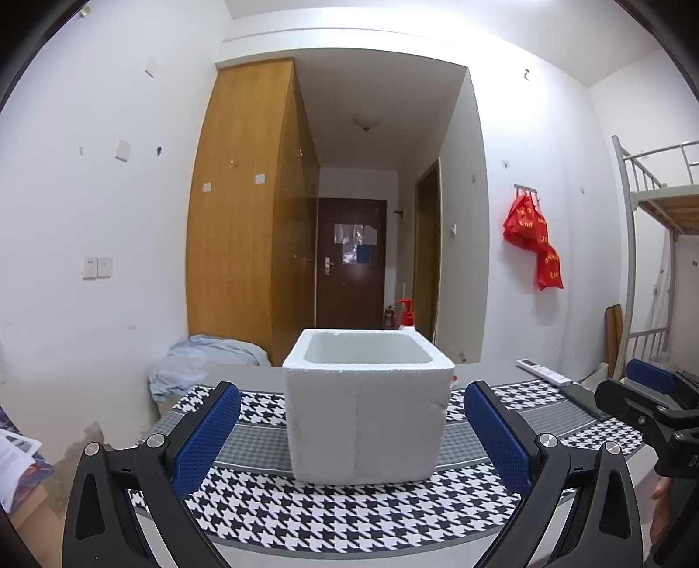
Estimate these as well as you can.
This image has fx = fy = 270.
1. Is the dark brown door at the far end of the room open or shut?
It is shut.
2. Give the depth of the spot at x=152, y=292 relative to the camera. Answer in feet. Just the number.
3.7
3. Compute the depth of the tall wooden wardrobe located at x=249, y=219 in camera coordinates. Answer in feet. Just the number.
4.8
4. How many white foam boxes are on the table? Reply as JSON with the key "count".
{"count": 1}
5. What is the range offset of the spot at x=444, y=179 behind the spot at x=545, y=362 (feet)? Just the number.
1.7
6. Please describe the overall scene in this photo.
A white foam box sits on a table covered with a black and white houndstooth cloth, with the gripper's blue-padded fingers on either side of it. Behind it are a tall wooden wardrobe, a short passage leading to a dark brown door, and white walls. Red bags hang on the wall to the right, near a metal bunk bed.
7. Which object, the white foam box located at x=366, y=406 or the dark door located at x=350, y=262, has more distance to the camera?
dark door
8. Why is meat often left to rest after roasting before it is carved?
So it keeps more of its juices.
